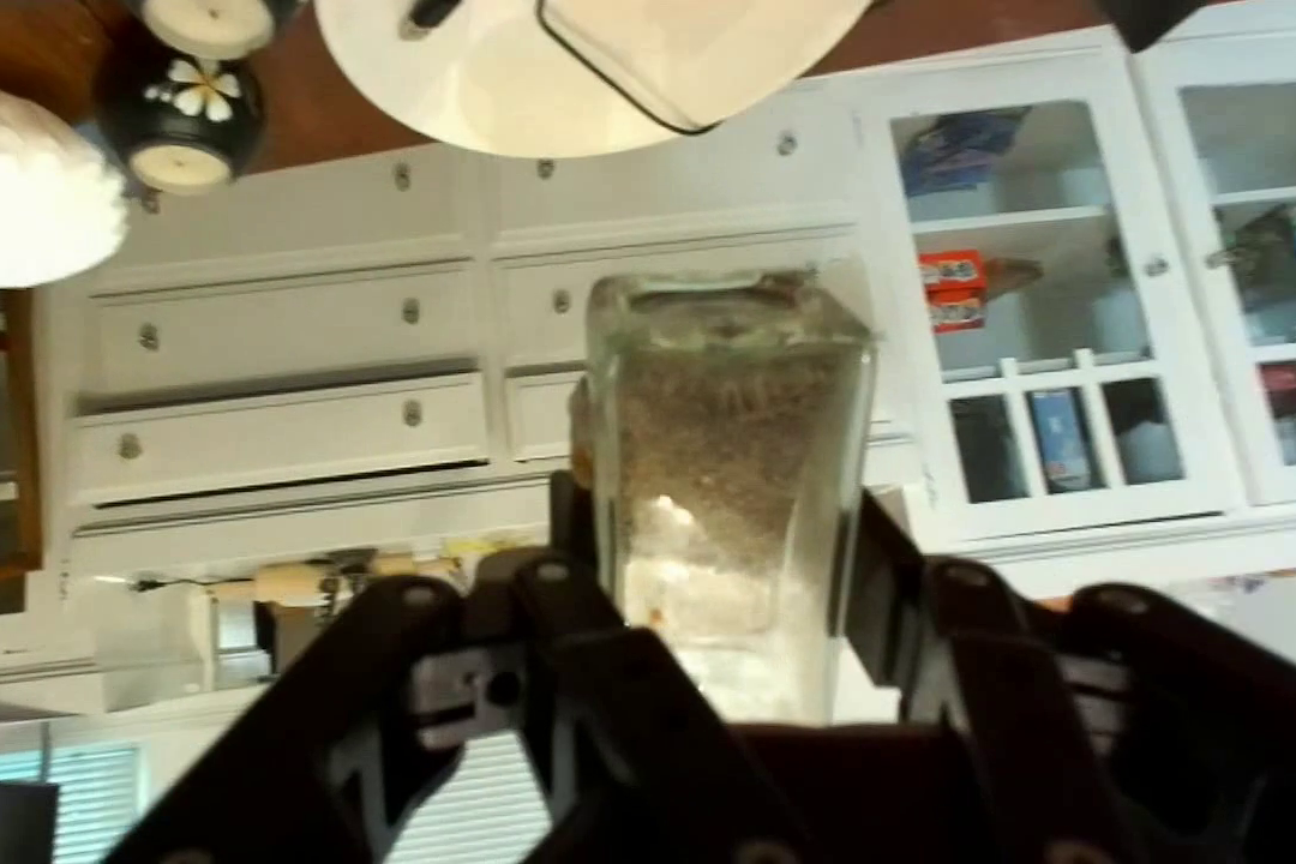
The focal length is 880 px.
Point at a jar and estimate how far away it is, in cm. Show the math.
Pixel: (727, 444)
Endpoints: (574, 473), (857, 505)
Apparent span = √((857 − 574)² + (505 − 473)²) = 285 px
Real span ≈ 4.7 cm
Depth = focal length × real span / apparent span = 880 × 4.7 / 285 = 14.5 cm
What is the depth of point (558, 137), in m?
0.435
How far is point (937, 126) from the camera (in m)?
1.607
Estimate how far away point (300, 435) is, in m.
1.326
